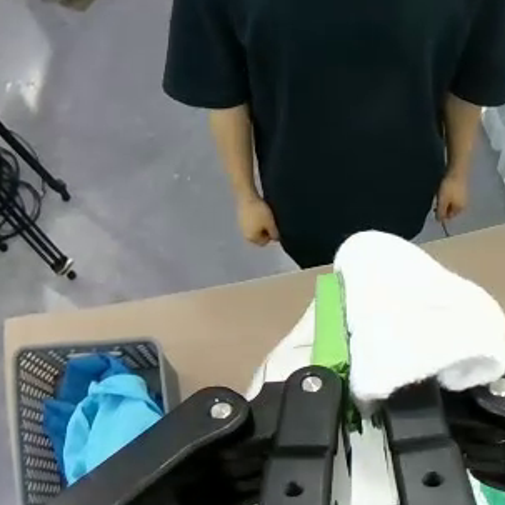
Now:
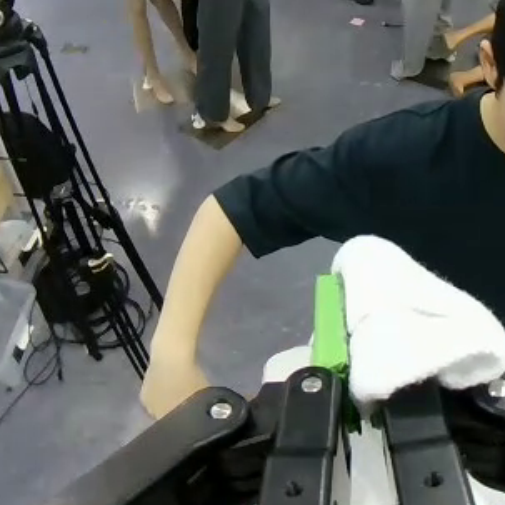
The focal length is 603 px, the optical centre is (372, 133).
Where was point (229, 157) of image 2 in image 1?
[94, 16]
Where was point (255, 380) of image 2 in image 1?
[155, 234]
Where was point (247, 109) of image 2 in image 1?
out of view
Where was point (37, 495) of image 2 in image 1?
out of view
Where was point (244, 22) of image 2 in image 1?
out of view
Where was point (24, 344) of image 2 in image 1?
out of view
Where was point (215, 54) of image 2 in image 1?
out of view
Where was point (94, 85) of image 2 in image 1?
out of view
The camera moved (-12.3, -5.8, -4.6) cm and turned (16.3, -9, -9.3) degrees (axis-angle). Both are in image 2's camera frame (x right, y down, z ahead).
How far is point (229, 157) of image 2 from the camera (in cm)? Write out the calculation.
Match in image 1: (94, 16)
Lens distortion: too large to triangulate
Depth by eye ≈ 267.0 cm
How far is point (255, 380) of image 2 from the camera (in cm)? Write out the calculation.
Match in image 1: (155, 234)
Lens distortion: too large to triangulate
Depth by eye ≈ 185.0 cm
